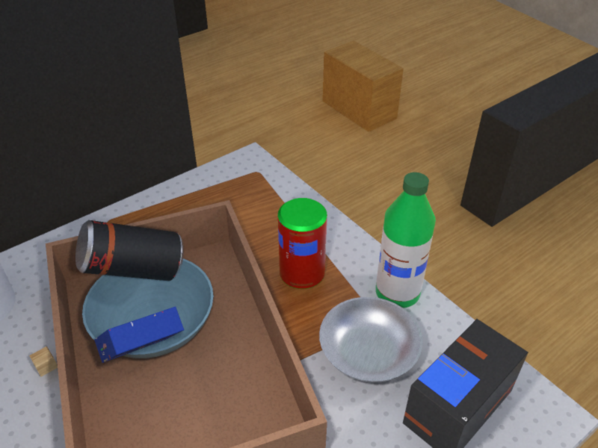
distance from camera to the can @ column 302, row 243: 80.9 centimetres.
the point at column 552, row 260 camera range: 191.6 centimetres.
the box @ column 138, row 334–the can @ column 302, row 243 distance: 24.5 centimetres.
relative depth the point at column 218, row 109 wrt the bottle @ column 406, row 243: 177.9 centimetres.
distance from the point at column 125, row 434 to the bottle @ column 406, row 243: 40.6 centimetres.
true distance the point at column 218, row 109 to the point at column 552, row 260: 142.0 centimetres.
